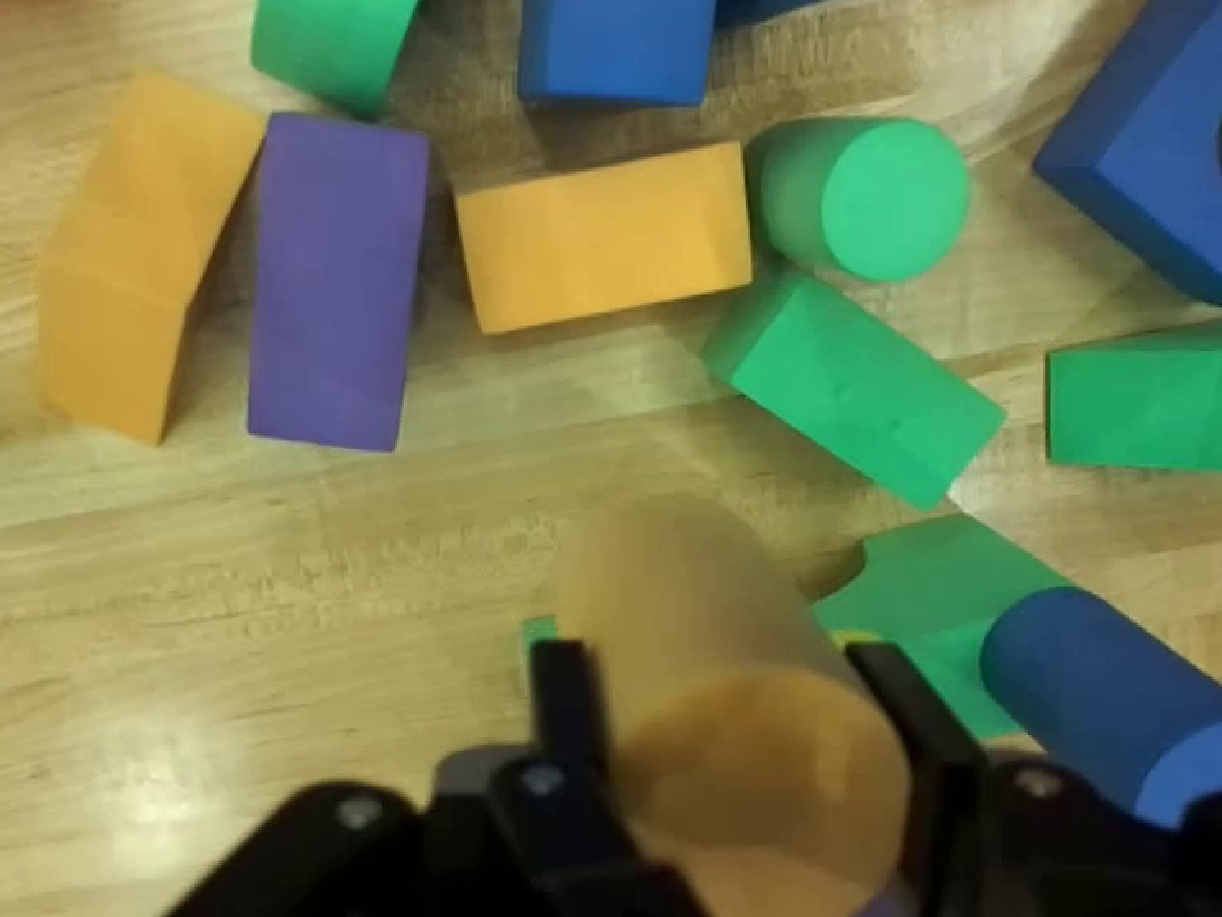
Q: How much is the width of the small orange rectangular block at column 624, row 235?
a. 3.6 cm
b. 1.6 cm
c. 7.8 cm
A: a
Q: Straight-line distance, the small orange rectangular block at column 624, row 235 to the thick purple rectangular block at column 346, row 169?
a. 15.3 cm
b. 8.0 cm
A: b
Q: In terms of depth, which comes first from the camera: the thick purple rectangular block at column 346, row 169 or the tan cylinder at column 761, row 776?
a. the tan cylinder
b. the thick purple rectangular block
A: a
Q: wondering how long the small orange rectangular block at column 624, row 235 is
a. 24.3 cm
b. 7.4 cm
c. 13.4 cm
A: b
